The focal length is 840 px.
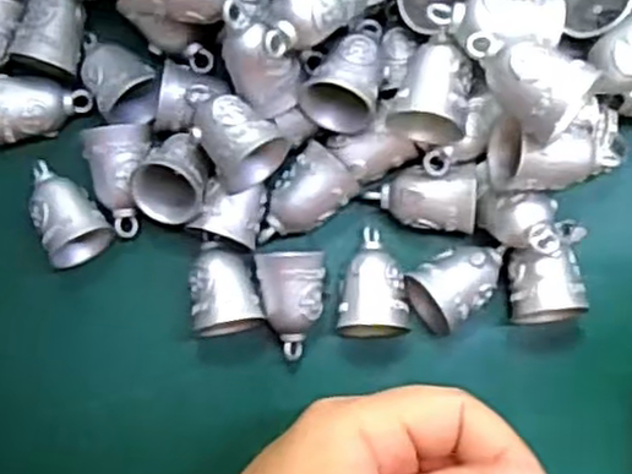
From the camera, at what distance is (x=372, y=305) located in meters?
0.284

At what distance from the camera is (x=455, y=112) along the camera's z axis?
26.7 cm

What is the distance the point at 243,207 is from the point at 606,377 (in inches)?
5.51

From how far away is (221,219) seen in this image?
0.924 ft

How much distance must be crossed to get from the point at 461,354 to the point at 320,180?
0.079m

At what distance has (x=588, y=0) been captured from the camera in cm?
29.9

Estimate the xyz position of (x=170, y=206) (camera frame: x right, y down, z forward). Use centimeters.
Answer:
(-5.0, -1.0, 28.1)

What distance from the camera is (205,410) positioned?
291mm

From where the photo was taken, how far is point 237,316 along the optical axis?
0.282 metres

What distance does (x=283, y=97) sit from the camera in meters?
0.280

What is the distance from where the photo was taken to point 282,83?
0.278 meters

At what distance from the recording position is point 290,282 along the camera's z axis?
0.282 meters

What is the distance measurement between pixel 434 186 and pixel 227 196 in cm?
6.8

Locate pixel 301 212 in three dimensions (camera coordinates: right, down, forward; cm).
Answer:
(-0.6, -0.8, 28.6)

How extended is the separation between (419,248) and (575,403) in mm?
76

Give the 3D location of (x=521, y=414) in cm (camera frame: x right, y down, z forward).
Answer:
(7.0, 6.2, 30.0)
